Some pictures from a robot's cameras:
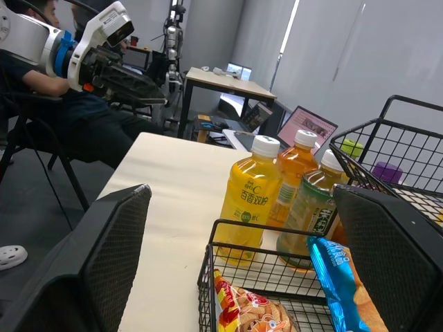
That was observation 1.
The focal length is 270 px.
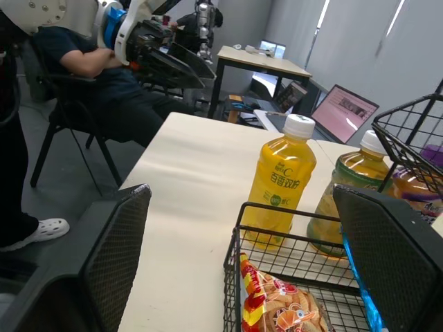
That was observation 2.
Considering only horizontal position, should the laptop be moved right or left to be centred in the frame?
left

